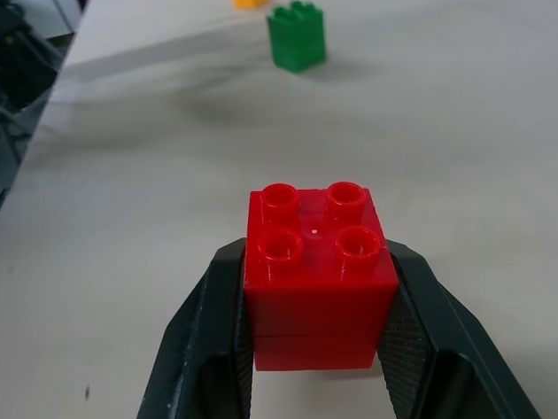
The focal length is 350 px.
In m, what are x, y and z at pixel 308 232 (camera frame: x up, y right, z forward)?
(-0.005, 0.007, 0.079)

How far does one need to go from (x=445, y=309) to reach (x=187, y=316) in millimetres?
47

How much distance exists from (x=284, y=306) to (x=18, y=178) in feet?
0.771

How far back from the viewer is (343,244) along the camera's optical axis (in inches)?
2.84

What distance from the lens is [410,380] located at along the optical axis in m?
0.064

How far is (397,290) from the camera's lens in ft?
0.226

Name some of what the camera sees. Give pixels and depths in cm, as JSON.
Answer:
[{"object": "red cube", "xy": [316, 274], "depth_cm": 7.0}]

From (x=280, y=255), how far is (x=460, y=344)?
0.036 m

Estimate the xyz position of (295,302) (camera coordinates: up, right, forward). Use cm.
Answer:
(-1.9, 0.3, 7.0)

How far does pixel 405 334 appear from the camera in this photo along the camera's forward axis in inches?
2.56

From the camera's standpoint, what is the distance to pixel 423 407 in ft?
0.207

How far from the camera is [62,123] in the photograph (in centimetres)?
26.9

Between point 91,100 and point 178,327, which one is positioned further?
point 91,100

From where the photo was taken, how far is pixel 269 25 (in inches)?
10.30

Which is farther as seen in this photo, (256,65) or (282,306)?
(256,65)

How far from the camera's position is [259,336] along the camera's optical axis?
77mm

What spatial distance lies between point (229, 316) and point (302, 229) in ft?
0.088

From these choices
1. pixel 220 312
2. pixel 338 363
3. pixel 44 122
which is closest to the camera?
pixel 220 312
